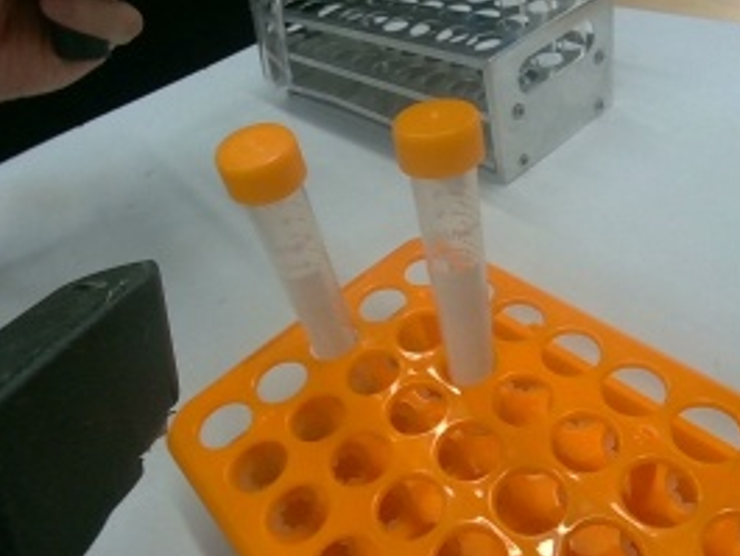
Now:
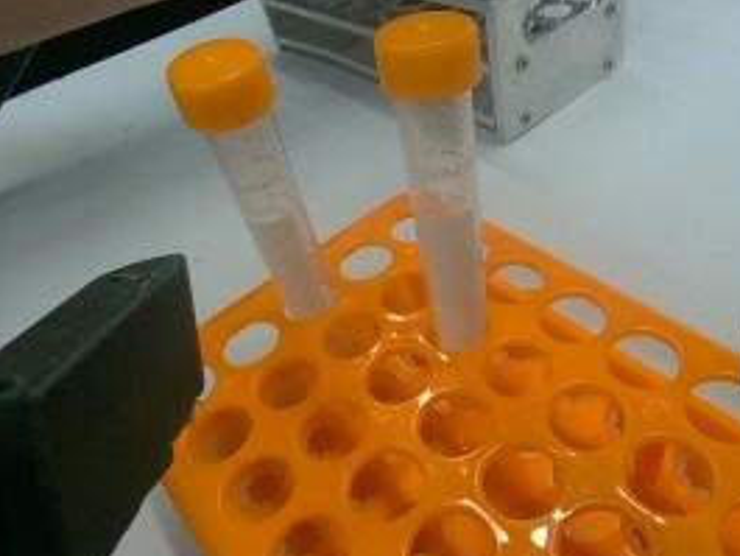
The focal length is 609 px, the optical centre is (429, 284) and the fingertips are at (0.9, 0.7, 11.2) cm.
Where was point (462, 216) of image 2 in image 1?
[471, 268]
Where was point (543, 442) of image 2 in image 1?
[547, 466]
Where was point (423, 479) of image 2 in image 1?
[441, 501]
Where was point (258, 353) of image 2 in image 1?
[289, 390]
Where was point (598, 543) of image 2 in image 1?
out of view
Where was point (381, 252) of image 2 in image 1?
[396, 295]
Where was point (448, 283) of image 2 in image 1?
[459, 326]
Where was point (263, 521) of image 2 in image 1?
[302, 542]
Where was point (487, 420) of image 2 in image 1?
[497, 447]
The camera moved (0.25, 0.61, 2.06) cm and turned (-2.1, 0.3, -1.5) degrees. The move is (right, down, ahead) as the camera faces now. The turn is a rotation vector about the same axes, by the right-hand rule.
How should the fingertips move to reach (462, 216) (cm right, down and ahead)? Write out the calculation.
Same point in image 1: (471, 268)
Lens distortion: small
Without the rotation = (471, 268) rotated by (2.1, -0.3, 1.5) degrees = (469, 247)
Shift in y = 247 − 216 = 31 px
Pixels from centre = 247 − 284 = -37 px
Depth = (focal length × move down − pixels from centre × move ahead) ÷ shift = (609 × 0.61 − (-37) × 2.06) ÷ 31 = (371.49 − (-76.22)) ÷ 31 = 447.71 ÷ 31 = 14.4 cm
Right of the camera = (x − centre x) × depth ÷ focal length = (462 − 429) × 14.4 ÷ 609 = 0.8 cm
Down from the camera = (y − centre y) × depth ÷ focal length = (216 − 284) × 14.4 ÷ 609 = -1.6 cm
From the fingertips = (right, down, depth) − fingertips = (0.8, -1.6, 14.4) − (0.9, 0.7, 11.2) = (-0.1, -2.3, 3.2) cm
Between the fingers? no
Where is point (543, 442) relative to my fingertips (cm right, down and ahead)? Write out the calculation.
Same point in image 1: (547, 466)
Lens distortion: small
Without the rotation = (547, 466) rotated by (2.1, -0.3, 1.5) degrees = (538, 445)
Shift in x = 538 − 543 = -5 px, too small to triangulate
Estimated depth ≈ 14.2 cm
Right of the camera = (x − centre x) × depth ÷ focal length = (543 − 429) × 14.2 ÷ 609 = 2.7 cm
Down from the camera = (y − centre y) × depth ÷ focal length = (442 − 284) × 14.2 ÷ 609 = 3.7 cm
From the fingertips = (right, down, depth) − fingertips = (2.7, 3.7, 14.2) − (0.9, 0.7, 11.2) = (1.8, 3.0, 3.0) cm
Between the fingers? no
